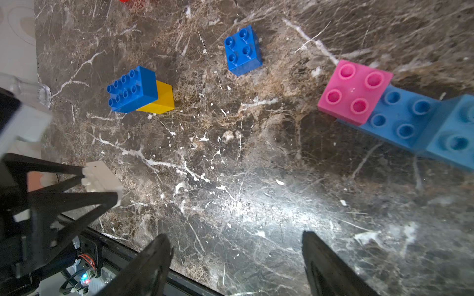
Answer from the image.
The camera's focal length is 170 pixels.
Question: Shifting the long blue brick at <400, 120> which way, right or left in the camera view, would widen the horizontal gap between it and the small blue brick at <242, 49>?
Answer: right

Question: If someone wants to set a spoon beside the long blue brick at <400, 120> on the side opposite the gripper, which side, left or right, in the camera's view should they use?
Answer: right

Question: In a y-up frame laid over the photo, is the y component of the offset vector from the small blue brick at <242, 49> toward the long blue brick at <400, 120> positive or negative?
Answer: negative

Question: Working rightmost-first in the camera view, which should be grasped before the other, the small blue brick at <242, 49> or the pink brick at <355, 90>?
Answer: the pink brick

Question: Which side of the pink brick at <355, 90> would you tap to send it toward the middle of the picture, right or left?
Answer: right

